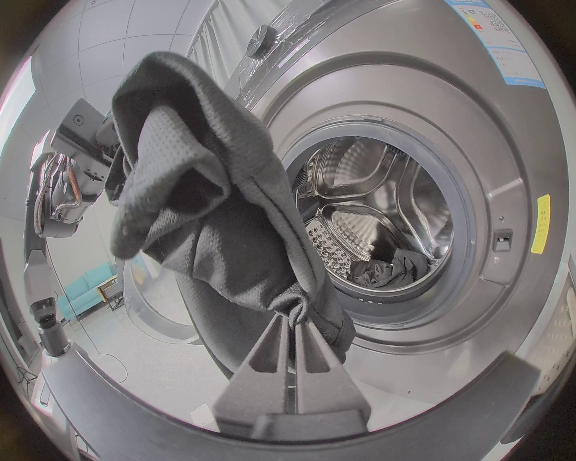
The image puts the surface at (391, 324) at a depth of 19.6 centimetres.
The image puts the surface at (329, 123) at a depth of 15.9 centimetres.
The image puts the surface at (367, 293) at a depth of 29.5 centimetres.
